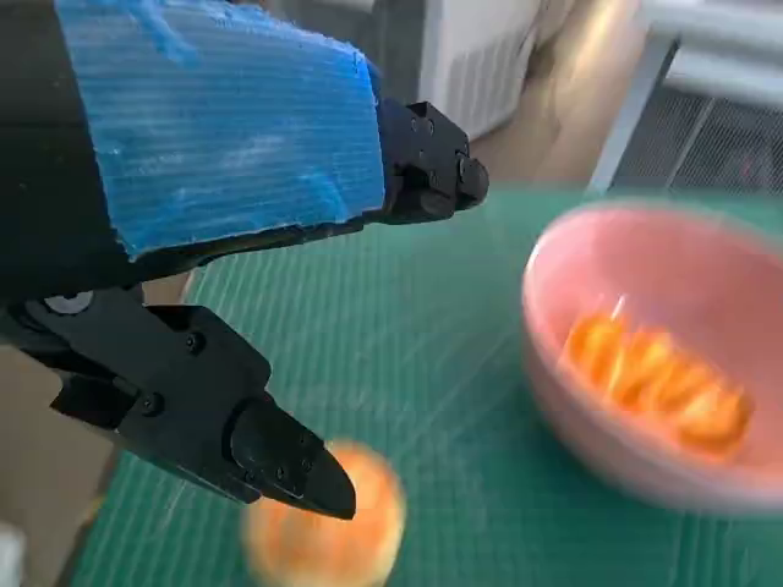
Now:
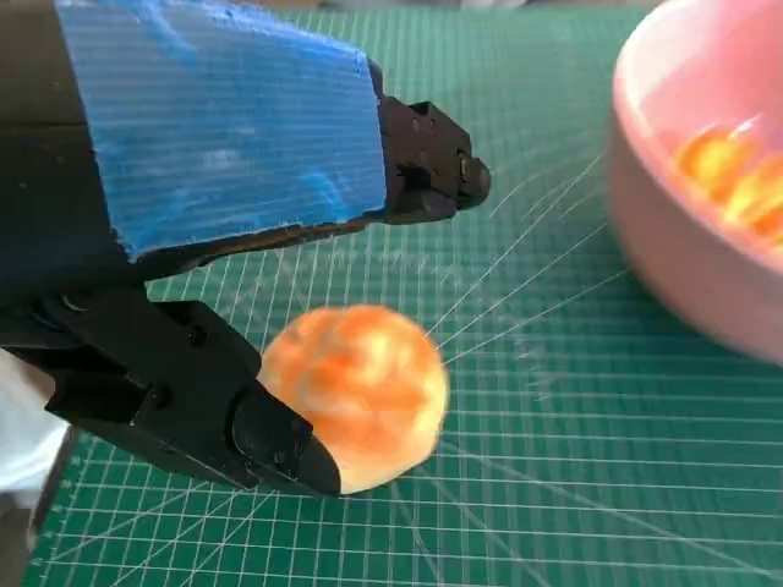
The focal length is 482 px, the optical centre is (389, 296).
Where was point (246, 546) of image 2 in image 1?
out of view
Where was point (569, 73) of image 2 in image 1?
[503, 248]
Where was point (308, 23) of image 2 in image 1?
hidden
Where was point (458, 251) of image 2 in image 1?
[413, 400]
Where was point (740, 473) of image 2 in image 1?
out of view
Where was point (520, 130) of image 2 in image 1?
[464, 295]
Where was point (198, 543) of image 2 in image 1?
out of view
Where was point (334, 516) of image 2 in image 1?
out of view
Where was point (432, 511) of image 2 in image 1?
out of view
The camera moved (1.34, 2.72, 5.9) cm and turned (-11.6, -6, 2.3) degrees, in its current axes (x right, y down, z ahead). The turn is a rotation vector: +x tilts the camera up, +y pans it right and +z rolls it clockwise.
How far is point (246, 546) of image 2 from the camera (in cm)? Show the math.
Same point in image 1: out of view, so can't triangulate
Depth ≈ 18.9 cm
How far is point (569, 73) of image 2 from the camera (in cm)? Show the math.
Same point in image 1: (503, 248)
Lens distortion: small
Corrected for the turn = (503, 248) rotated by (11.6, 6, -2.3) degrees = (560, 137)
Parallax in y = 137 - 73 = 64 px
Pixels from centre = 137 - 296 = -159 px
Depth = (focal length * move down - pixels from centre * move ahead) / parallax = (482 * 2.72 - (-159) * 5.9) / 64 = (1311.04 - (-938.1)) / 64 = 2249.14 / 64 = 35.1 cm
